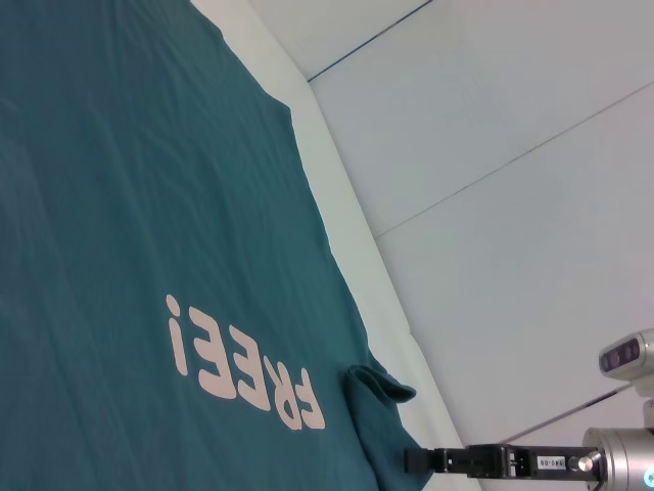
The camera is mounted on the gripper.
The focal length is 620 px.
Question: Range to the surface at [238, 292]? (in m) Just the number.
Answer: 0.432

Question: So how far away from us is the surface at [483, 413] in this picture? (in m) Just the number.
Answer: 0.878

Question: Tell me whether the surface at [164, 182] is closer to the camera than the surface at [597, 281]. Return a boolean.
Answer: True

Question: Is the surface at [588, 76] nearer the camera than the surface at [152, 285], or is it the reverse?
Answer: surface at [152, 285]

Question: How far back from the lens is the surface at [463, 53]? (in m) Just the number.
Answer: 1.089

